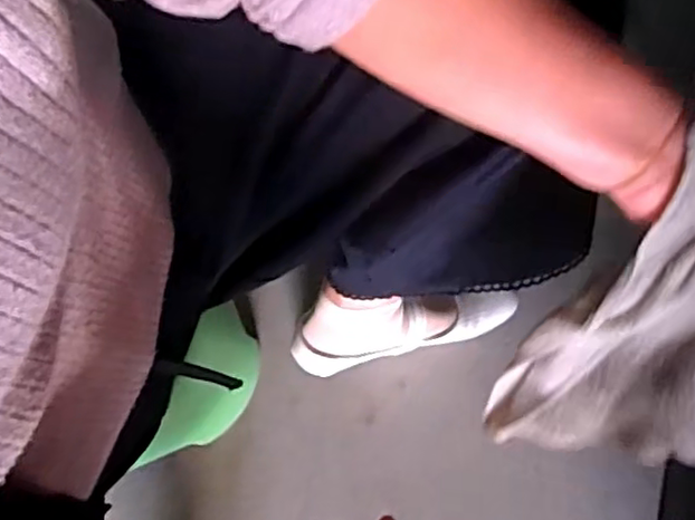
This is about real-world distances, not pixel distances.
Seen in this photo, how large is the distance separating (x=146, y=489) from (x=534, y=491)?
1.293 ft

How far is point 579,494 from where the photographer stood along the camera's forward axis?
2.279 ft

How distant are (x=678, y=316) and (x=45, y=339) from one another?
336 mm

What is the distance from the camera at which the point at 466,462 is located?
2.382ft

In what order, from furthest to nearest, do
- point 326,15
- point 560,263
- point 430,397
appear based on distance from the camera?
point 430,397 > point 560,263 > point 326,15

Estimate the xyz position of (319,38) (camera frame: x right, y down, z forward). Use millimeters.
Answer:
(-13, -100, 318)

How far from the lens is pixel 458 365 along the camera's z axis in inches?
28.87

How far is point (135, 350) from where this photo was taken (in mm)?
360

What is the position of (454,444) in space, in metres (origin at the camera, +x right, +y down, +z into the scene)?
(0.107, 0.185, 0.731)

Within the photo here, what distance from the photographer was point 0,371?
0.235 meters

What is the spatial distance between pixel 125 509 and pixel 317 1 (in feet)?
2.070

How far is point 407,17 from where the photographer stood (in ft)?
1.003

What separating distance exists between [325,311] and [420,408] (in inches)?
6.56

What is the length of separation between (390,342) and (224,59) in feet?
1.191

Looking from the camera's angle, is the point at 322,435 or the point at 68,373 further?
the point at 322,435

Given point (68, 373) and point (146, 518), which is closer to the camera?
point (68, 373)

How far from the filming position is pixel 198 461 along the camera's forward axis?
2.501 feet

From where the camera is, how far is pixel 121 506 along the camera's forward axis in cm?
76.3

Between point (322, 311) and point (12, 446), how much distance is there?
0.397 m

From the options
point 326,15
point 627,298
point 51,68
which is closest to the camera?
point 51,68

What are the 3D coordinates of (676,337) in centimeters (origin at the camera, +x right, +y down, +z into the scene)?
(19.3, 4.5, 42.3)

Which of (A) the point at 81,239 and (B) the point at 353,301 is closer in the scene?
(A) the point at 81,239

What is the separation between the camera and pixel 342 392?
75.1cm
